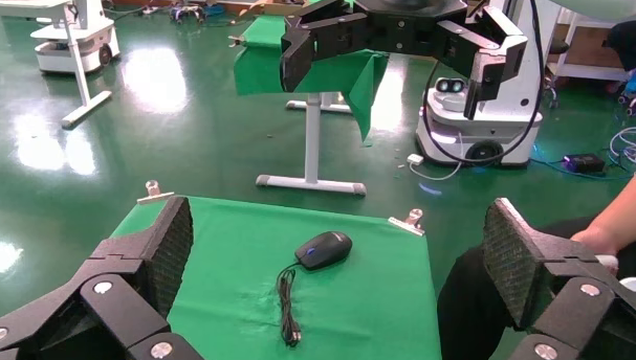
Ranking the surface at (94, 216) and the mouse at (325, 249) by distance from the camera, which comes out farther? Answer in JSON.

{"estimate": "surface at (94, 216)"}

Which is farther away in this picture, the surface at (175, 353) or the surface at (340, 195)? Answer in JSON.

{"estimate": "surface at (340, 195)"}

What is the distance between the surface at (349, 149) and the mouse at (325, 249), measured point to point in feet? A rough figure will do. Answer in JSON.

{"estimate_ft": 7}

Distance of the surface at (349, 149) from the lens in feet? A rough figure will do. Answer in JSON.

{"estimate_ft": 9}

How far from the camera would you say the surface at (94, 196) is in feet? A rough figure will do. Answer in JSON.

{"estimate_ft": 8}

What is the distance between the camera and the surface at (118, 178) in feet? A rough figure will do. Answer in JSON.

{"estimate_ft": 8}

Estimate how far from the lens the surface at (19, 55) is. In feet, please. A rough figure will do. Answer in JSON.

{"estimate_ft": 12}

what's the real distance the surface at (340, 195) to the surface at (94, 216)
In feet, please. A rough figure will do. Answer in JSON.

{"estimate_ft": 4}

